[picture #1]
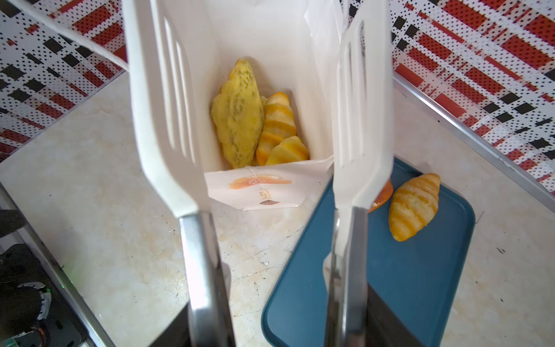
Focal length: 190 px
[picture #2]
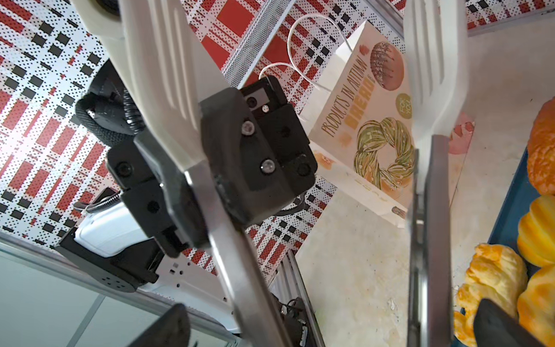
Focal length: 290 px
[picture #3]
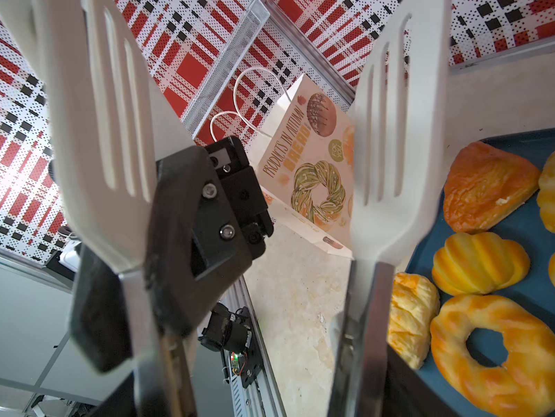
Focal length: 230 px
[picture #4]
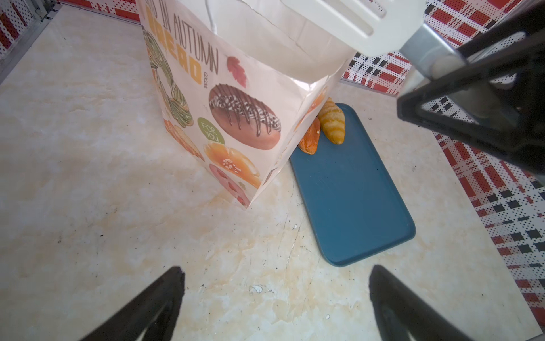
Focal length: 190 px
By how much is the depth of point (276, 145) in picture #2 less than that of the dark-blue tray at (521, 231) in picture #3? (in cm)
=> 11.7cm
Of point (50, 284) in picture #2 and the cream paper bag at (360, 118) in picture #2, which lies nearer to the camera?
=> the cream paper bag at (360, 118) in picture #2
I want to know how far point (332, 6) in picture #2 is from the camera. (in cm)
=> 79.1cm
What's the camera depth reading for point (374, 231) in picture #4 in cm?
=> 41.7cm
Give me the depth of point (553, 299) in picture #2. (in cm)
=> 24.4cm
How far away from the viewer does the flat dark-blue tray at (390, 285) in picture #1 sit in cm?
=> 33.7cm
